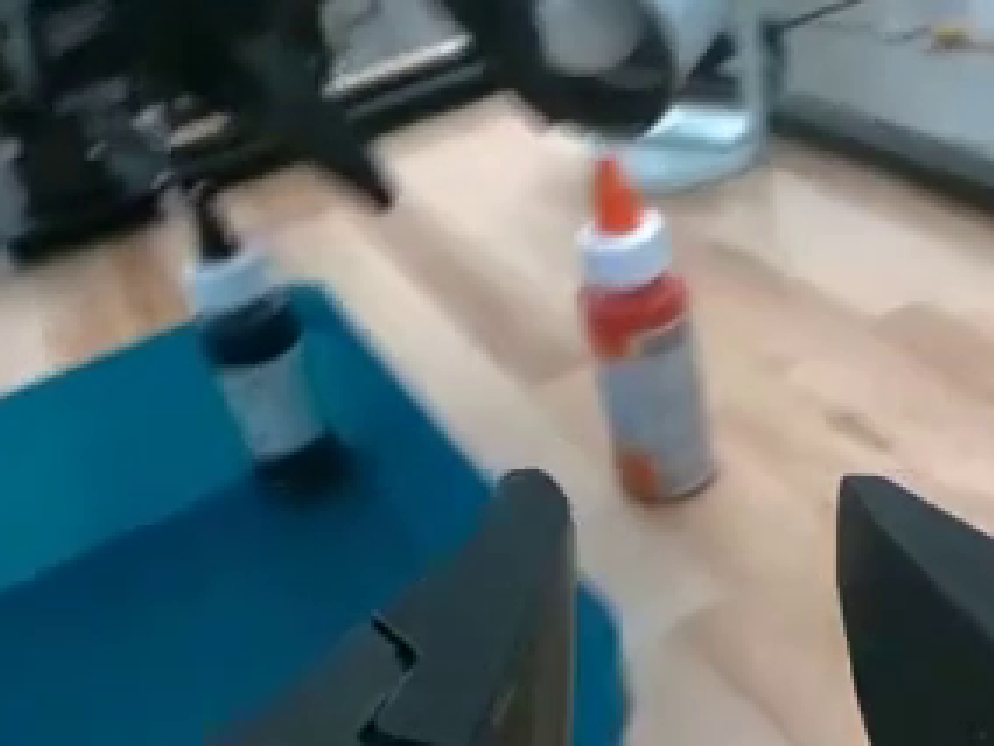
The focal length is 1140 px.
Prompt: If the picture were rotated 90 degrees clockwise, would the white cap near (232, 285) appear below or above the bottle near (638, 295)?
Response: Above

Prompt: If someone who confuses left with right were asked to point at the object on the left here, which would they point at, the white cap near (232, 285) or the bottle near (638, 295)?
Response: The bottle

